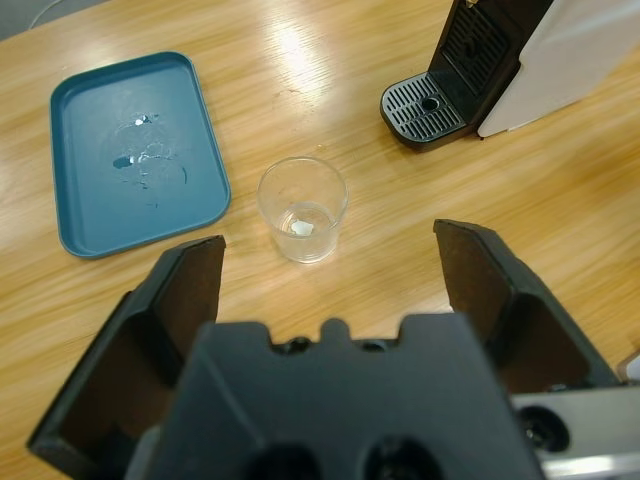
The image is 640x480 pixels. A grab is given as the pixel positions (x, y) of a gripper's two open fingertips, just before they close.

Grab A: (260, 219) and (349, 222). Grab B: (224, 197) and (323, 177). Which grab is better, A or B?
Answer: A

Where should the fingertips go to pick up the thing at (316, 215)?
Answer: [[256, 222], [351, 215]]

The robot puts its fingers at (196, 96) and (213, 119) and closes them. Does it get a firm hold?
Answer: No

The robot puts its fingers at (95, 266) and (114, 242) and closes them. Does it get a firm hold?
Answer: No

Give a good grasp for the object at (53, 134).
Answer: [[47, 173], [73, 165]]

